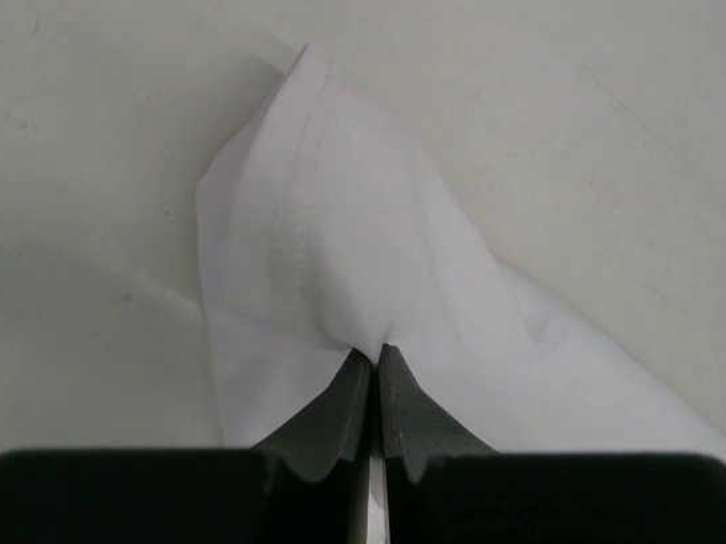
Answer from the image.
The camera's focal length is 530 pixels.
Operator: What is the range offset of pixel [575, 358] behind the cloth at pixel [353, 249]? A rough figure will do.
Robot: Roughly 49 mm.
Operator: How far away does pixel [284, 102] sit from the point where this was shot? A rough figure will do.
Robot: About 193 mm.
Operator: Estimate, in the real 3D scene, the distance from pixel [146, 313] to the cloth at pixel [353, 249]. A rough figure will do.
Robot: My estimate is 76 mm.
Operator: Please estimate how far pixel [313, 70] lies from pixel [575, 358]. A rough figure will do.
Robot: Around 174 mm, point to point.
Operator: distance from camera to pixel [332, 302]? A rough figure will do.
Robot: It's roughly 192 mm from the lens.
